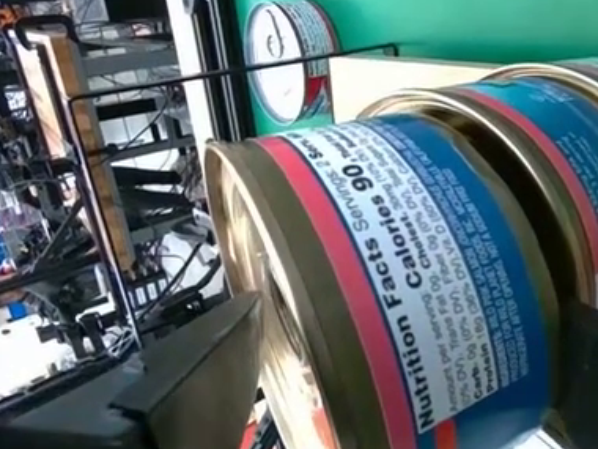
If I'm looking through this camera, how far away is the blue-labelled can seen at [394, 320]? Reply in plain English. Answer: About 82 mm from the camera.
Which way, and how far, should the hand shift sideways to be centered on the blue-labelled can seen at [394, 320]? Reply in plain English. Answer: About 5 mm left.
